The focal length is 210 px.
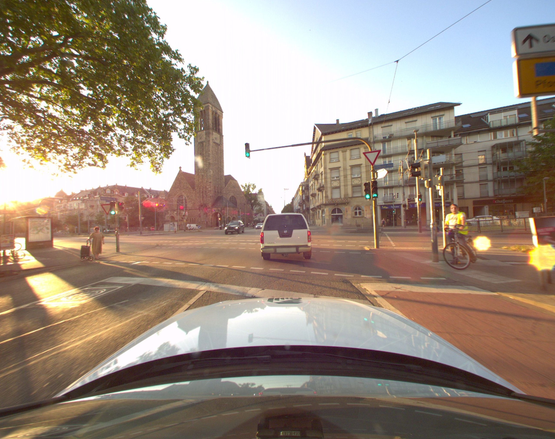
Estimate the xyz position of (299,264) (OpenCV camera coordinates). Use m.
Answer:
(0.72, 1.47, 6.96)

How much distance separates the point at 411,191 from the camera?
35377mm

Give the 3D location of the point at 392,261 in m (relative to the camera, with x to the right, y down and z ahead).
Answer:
(3.78, 1.35, 6.82)

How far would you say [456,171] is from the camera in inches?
1291

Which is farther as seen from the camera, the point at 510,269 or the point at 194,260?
the point at 194,260

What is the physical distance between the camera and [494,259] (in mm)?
6060

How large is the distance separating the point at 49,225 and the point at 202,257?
16.6 m

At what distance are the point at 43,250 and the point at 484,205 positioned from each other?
180 feet

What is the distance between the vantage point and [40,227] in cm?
1650

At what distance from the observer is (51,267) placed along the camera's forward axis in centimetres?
908

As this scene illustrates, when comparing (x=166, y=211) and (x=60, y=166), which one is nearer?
(x=60, y=166)

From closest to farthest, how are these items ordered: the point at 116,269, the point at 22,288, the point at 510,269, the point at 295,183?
the point at 510,269 → the point at 22,288 → the point at 116,269 → the point at 295,183

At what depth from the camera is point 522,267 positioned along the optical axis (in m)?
5.00

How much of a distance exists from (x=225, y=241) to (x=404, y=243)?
12.3 metres

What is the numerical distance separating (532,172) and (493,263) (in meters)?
38.4

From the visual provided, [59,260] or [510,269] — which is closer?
[510,269]

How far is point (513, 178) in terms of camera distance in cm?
3234

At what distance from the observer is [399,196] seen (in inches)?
1421

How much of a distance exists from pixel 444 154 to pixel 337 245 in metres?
6.49

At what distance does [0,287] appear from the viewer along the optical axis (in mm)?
6178

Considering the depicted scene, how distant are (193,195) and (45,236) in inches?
2232

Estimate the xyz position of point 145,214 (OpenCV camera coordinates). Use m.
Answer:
(-45.58, -1.62, 73.73)

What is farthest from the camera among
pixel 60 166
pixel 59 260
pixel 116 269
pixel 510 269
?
pixel 60 166
